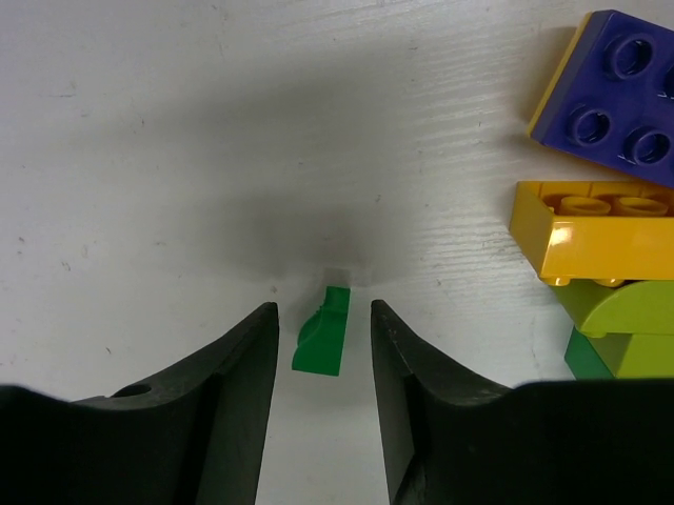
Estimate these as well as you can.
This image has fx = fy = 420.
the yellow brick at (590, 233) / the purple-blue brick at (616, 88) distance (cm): 3.6
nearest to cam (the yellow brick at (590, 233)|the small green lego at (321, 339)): yellow brick
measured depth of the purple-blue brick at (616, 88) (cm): 9.6
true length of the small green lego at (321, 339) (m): 0.033
